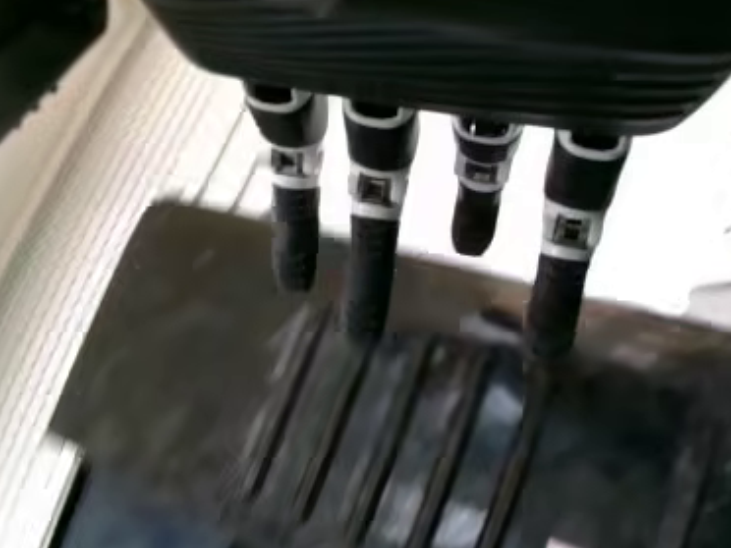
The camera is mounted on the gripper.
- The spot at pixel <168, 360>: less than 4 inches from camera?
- no
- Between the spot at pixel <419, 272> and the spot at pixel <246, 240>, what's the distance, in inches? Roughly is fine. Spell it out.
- two inches
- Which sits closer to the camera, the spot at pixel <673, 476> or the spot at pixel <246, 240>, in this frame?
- the spot at pixel <673, 476>
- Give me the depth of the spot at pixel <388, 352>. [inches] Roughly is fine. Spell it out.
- eight inches
